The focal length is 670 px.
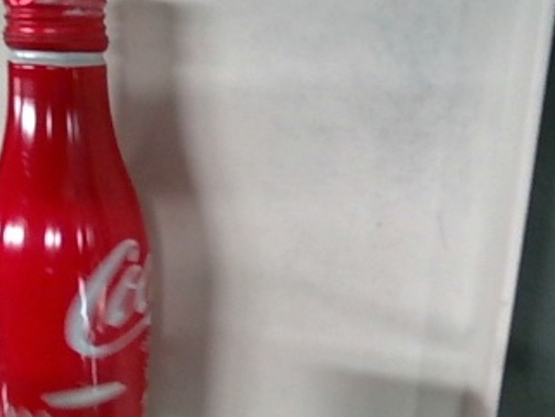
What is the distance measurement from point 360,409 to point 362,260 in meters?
0.050

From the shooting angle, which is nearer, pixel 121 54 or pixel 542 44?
pixel 542 44

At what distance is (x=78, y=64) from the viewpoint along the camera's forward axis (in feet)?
0.625

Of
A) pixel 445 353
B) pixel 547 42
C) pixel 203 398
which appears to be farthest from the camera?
pixel 203 398

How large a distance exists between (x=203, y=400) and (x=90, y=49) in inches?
4.91

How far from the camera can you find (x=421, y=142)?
0.636 ft

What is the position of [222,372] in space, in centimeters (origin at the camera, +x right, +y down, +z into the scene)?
(-1.9, 5.7, 23.1)

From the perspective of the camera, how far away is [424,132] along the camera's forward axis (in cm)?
19.3

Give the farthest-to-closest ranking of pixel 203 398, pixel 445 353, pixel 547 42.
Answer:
pixel 203 398, pixel 445 353, pixel 547 42

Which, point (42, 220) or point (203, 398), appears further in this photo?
point (203, 398)

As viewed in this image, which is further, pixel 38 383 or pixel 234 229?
pixel 234 229

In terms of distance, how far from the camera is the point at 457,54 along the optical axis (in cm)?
18.6

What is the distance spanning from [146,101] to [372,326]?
0.340 feet

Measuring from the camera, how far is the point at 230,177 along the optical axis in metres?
0.216

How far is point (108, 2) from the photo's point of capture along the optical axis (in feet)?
0.714

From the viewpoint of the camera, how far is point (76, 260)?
18.9 centimetres

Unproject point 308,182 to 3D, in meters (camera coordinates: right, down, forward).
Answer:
(0.010, -0.008, 0.208)

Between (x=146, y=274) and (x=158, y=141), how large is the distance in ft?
0.147

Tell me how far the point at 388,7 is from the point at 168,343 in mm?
134

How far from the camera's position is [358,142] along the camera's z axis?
0.656 ft

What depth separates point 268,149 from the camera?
0.688 feet

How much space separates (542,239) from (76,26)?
0.145 m

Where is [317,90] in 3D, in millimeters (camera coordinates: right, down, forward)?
(12, -35, 201)
